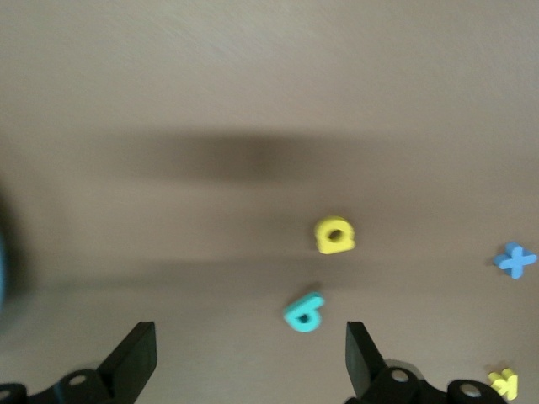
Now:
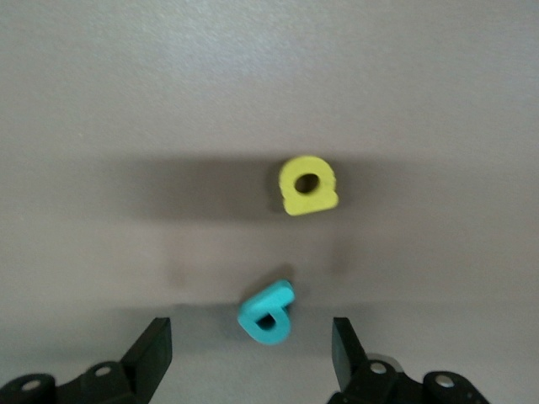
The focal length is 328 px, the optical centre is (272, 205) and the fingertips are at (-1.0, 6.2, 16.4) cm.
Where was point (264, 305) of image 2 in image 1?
[302, 308]
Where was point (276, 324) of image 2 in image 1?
[311, 319]
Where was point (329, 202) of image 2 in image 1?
[350, 246]
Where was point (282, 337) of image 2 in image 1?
[315, 327]
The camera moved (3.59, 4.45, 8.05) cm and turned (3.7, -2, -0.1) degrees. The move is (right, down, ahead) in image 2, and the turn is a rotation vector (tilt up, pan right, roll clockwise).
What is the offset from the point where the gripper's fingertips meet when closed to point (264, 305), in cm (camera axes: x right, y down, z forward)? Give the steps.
In image 1: (302, 308)
Lens distortion: small
Corrected for the turn = (302, 308) rotated by (-3.7, 2, 0.1) degrees = (314, 332)
Shift in x = 314 − 264 = 50 px
Pixels from centre = 314 − 272 = 42 px
Depth = (focal length × move right − pixels from centre × move ahead) / shift = (328 × 3.59 − 42 × 8.05) / 50 = (1177.52 − 338.1) / 50 = 839.42 / 50 = 16.8 cm
Right of the camera = (x − centre x) × depth / focal length = (264 − 272) × 16.8 / 328 = -0.4 cm
Down from the camera = (y − centre y) × depth / focal length = (305 − 205) × 16.8 / 328 = 5.1 cm
Offset = (right, down, depth) − fingertips = (-0.4, 5.1, 16.8) − (-1.0, 6.2, 16.4) = (0.6, -1.1, 0.4) cm
Would the fingertips close on that exact spot? maybe
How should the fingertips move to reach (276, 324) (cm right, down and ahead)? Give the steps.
In image 1: (311, 319)
Lens distortion: small
Corrected for the turn = (311, 319) rotated by (-3.7, 2, 0.1) degrees = (324, 344)
Shift in x = 324 − 276 = 48 px
Pixels from centre = 324 − 272 = 52 px
Depth = (focal length × move right − pixels from centre × move ahead) / shift = (328 × 3.59 − 52 × 8.05) / 48 = (1177.52 − 418.6) / 48 = 758.92 / 48 = 15.8 cm
Right of the camera = (x − centre x) × depth / focal length = (276 − 272) × 15.8 / 328 = 0.2 cm
Down from the camera = (y − centre y) × depth / focal length = (324 − 205) × 15.8 / 328 = 5.7 cm
Offset = (right, down, depth) − fingertips = (0.2, 5.7, 15.8) − (-1.0, 6.2, 16.4) = (1.2, -0.5, -0.6) cm
Would the fingertips close on that exact spot? yes
